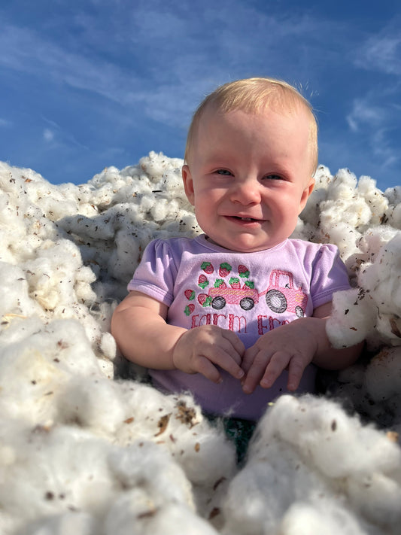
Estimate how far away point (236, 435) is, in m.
0.321
